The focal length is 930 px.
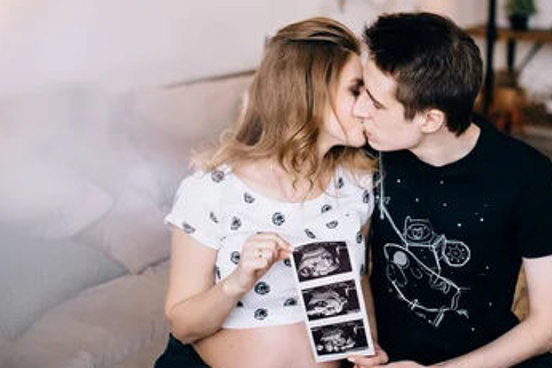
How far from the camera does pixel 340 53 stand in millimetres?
1572

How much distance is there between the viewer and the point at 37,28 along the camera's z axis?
109 inches

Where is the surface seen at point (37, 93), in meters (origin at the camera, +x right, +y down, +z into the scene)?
(-0.70, -0.27, 2.77)

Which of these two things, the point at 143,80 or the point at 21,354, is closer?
the point at 21,354

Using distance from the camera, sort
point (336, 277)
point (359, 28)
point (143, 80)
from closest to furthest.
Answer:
point (336, 277), point (143, 80), point (359, 28)

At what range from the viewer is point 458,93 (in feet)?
4.99

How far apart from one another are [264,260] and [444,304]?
1.36 ft

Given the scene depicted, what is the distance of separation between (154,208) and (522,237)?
1235 mm

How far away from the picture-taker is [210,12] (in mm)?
3344

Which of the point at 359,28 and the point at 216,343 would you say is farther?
the point at 359,28

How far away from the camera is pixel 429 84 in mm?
1514

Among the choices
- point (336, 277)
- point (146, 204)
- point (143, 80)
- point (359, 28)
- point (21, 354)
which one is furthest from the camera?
point (359, 28)

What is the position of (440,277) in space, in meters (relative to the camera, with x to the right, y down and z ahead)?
(0.29, 0.17, 1.63)

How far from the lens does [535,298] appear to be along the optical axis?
61.9 inches

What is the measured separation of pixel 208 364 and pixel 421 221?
444 millimetres

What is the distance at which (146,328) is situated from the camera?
2110 mm

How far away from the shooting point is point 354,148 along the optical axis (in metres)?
1.67

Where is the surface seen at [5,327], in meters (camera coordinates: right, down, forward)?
(-0.59, 0.31, 2.09)

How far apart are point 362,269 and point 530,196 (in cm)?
33

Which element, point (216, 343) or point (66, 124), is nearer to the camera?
point (216, 343)

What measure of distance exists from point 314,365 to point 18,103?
133 cm

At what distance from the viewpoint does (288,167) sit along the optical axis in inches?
62.6

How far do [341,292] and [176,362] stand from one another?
14.6 inches
